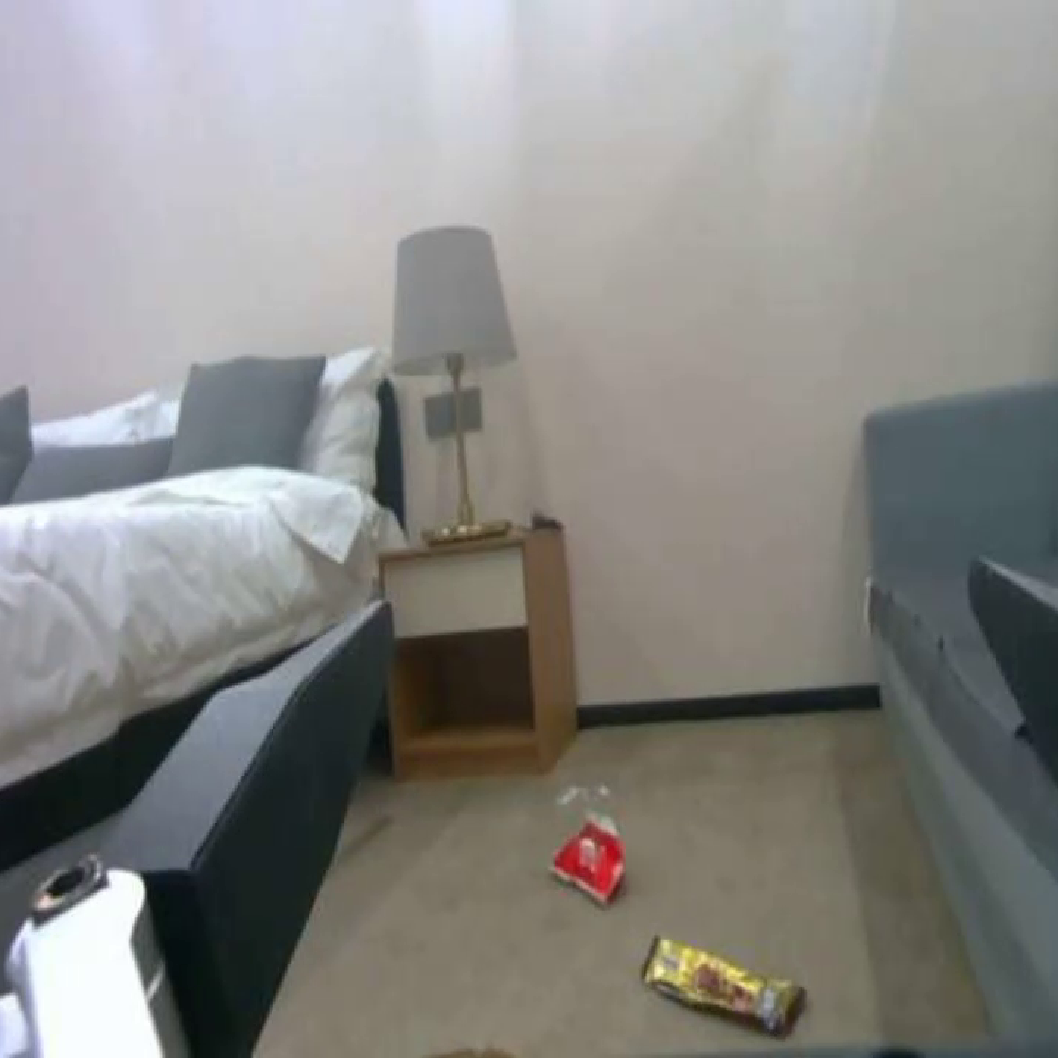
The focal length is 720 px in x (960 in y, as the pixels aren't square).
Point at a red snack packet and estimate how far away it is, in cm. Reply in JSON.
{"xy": [589, 861], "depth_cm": 120.3}
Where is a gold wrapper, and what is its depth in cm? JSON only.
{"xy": [707, 982], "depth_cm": 90.3}
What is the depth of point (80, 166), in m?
2.296
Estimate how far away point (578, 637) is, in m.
2.058
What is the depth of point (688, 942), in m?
1.029
